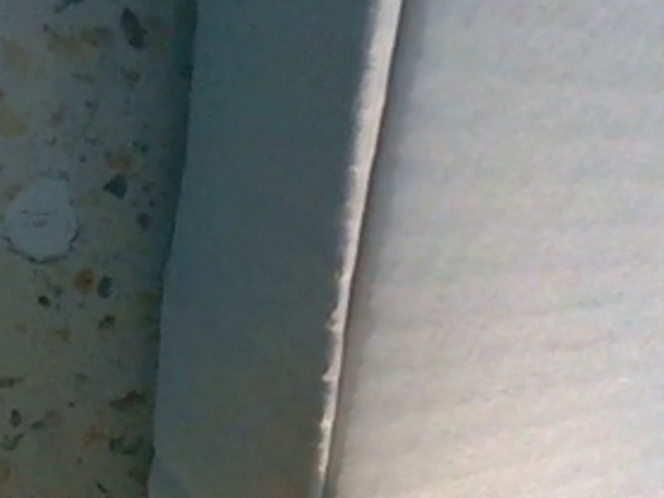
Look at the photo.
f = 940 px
Prompt: What is the depth value of the surface at x=391, y=96? Reply in plain English.
Response: The camera's distance to the surface at x=391, y=96 comes out to 7.3 cm.

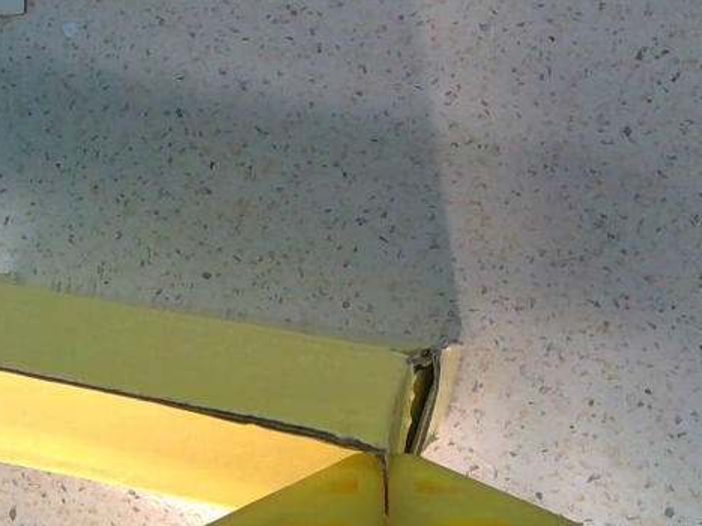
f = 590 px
Prompt: What is the depth value of the surface at x=588, y=388? Reply in plain English.
Response: The camera's distance to the surface at x=588, y=388 comes out to 21.8 cm.

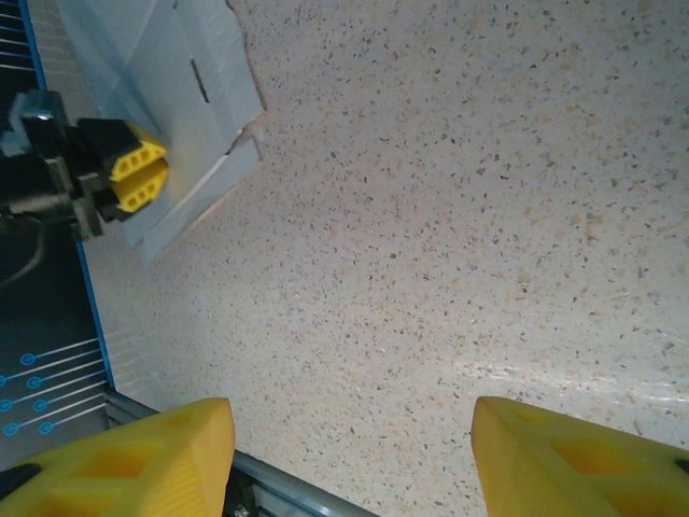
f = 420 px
Prompt: What is the depth value of the surface at x=184, y=246? Reply in plain English.
Response: The camera's distance to the surface at x=184, y=246 comes out to 41.3 cm.

